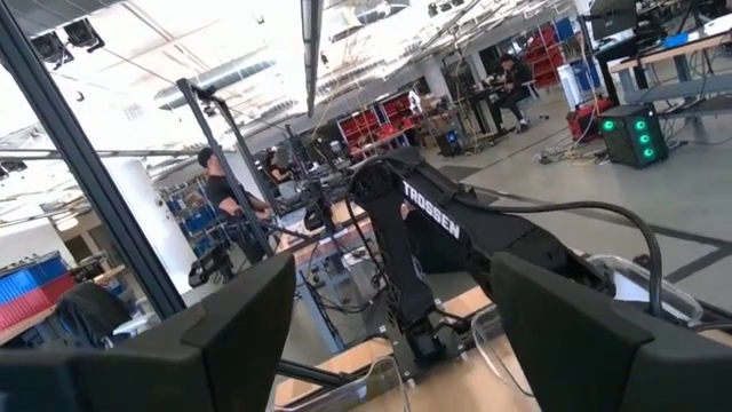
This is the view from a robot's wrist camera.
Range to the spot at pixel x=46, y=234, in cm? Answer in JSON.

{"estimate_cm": 392.9}

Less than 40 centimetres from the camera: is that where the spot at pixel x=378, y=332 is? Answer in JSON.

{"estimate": false}

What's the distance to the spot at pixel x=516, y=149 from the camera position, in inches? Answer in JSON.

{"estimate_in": 202.3}

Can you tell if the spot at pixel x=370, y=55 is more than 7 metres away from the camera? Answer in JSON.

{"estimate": false}

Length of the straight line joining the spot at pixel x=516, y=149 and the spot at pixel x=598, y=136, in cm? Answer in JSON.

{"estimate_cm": 121.7}

